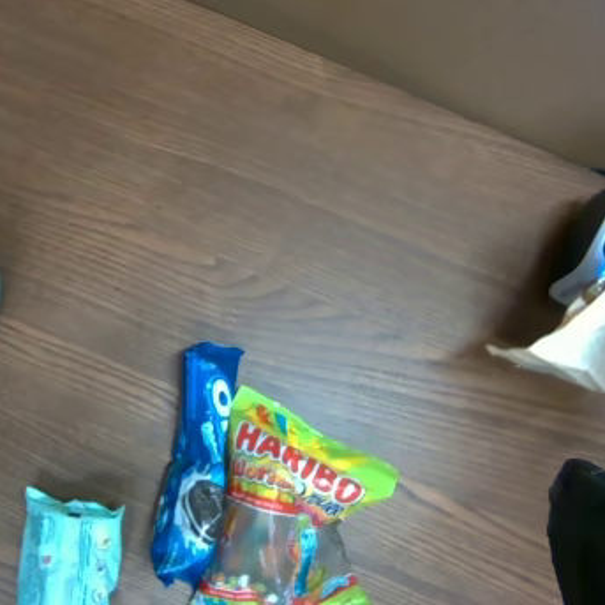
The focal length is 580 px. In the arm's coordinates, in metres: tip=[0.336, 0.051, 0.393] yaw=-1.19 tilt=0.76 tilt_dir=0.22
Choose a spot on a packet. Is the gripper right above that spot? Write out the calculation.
Packet: pixel (582, 344)
Spot straight below the gripper: (165, 467)
Error right in the image ≈ 0.313 m
Error up in the image ≈ 0.095 m
Image right, in the arm's axes = (cos(yaw), sin(yaw)) = (cos(-1.19), sin(-1.19)) = (0.372, -0.928)
Image up, in the arm's axes = (-sin(yaw), cos(yaw)) = (0.928, 0.372)
Move = error right × image right + error up × image up = 0.313 × (0.372, -0.928) + 0.095 × (0.928, 0.372) = (0.205, -0.255) m
New position = tip + move = (0.336, 0.051) + (0.205, -0.255) = (0.541, -0.204) m
Length of the move = √(0.205² + (-0.255)²) = 0.327 m
Lined up (within 0.02 m)? 0.327 ≥ 0.02, so no
